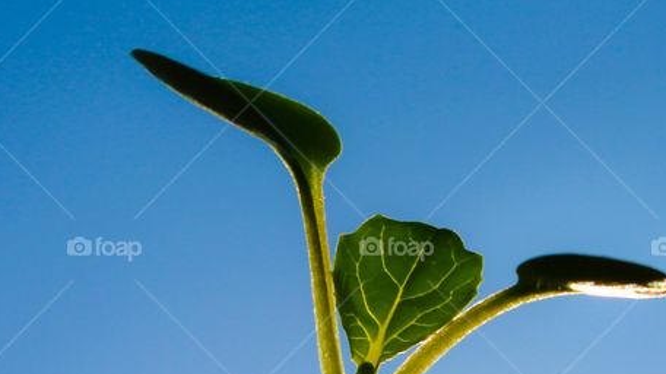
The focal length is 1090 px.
(1) how far away is the green leaf seen at (x=253, y=113) from the camera in this shot
Give it in centimetres. Roughly is fine.
Solution: 6
(2) The green stem seen at (x=323, y=297) — depth, in centimetres? Roughly is fine.
Solution: 7
(3) Let me know the depth of the plant stem seen at (x=443, y=346). Give it in centimetres. Roughly is fine.
Solution: 7
(4) Tell me how far into the scene the spot at pixel (x=357, y=298) sits, measured from the camera. Give it in centimetres. Roughly is fine.
Solution: 7
(5) Length of the straight line joining the green stem seen at (x=323, y=297) and the green leaf seen at (x=253, y=113), in centimetres? Roughly is fine.
Solution: 1
